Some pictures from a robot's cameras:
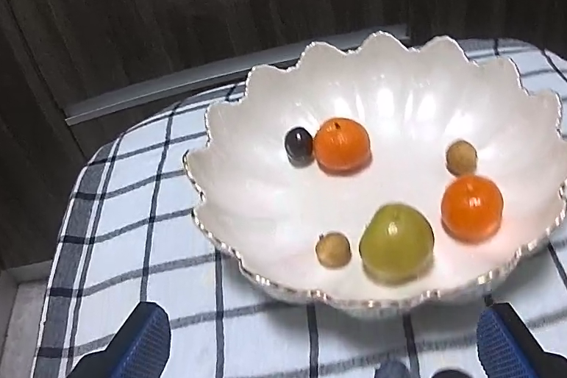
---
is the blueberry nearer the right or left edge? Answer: right
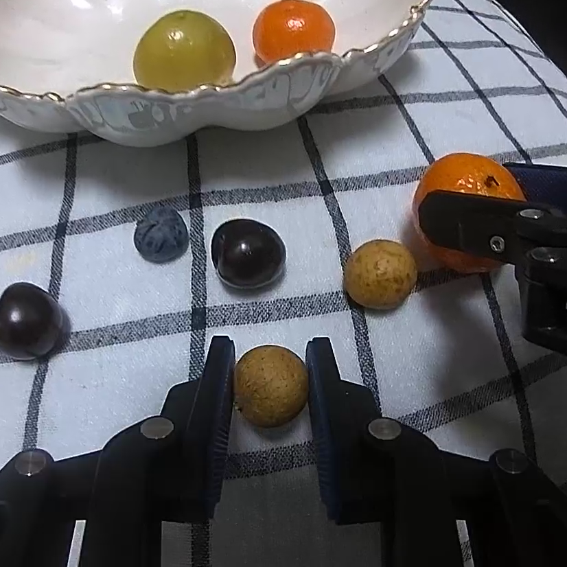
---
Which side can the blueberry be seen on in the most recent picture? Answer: left
